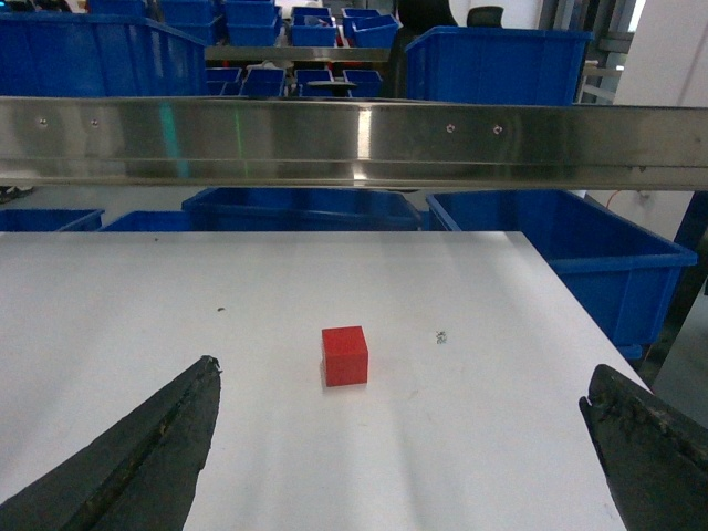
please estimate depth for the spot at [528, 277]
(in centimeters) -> Its depth is about 54.0cm.
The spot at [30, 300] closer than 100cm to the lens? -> Yes
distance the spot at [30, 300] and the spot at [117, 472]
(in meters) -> Close to 0.516m.
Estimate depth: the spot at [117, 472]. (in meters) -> Close to 0.066m.
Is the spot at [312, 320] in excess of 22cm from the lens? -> Yes
